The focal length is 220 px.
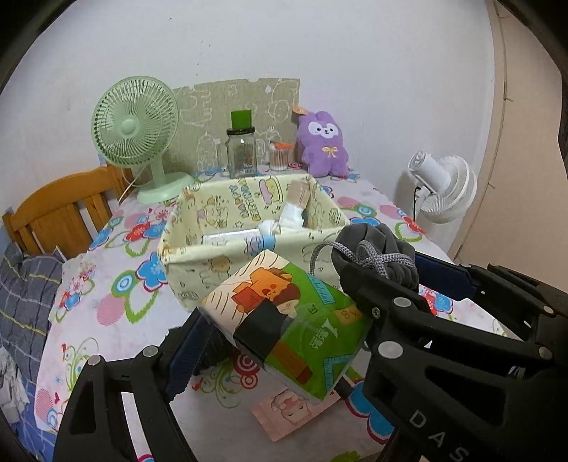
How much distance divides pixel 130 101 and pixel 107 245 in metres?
0.300

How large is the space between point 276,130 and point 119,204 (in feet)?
1.885

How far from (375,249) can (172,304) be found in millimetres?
249

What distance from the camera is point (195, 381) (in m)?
0.176

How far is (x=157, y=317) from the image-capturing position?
23.2 cm

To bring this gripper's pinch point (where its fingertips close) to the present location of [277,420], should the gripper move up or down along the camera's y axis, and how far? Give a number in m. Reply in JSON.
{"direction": "down", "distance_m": 0.114}

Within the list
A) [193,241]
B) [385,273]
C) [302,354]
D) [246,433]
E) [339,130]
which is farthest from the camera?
[339,130]

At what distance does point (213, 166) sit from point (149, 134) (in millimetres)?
294

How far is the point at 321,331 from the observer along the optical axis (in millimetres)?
89

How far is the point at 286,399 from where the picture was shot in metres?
0.160

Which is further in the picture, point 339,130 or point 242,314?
point 339,130

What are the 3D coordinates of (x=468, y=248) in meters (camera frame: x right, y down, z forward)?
(1.095, 0.001, 0.979)

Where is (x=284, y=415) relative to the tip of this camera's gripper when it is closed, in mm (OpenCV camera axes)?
(-1, 110, 19)

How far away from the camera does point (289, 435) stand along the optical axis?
0.140 metres

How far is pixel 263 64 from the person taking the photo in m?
0.463

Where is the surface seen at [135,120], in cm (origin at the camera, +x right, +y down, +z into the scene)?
(-30.3, -25.7, 30.3)

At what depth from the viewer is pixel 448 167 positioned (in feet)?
2.023

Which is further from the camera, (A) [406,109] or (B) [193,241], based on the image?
(A) [406,109]

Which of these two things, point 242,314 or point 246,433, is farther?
point 246,433

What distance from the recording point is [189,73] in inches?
16.80

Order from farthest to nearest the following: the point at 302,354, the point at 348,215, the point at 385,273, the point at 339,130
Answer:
the point at 339,130
the point at 348,215
the point at 385,273
the point at 302,354

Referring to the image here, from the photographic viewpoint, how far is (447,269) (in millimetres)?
100

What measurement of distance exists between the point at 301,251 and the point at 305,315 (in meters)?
0.120

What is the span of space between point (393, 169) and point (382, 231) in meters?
0.801

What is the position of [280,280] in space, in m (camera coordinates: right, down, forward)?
(-0.003, 0.016, 0.108)

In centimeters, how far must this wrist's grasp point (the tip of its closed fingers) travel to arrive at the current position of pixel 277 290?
3.1

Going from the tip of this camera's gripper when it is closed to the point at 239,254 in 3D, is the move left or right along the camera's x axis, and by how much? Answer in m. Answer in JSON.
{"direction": "left", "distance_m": 0.042}
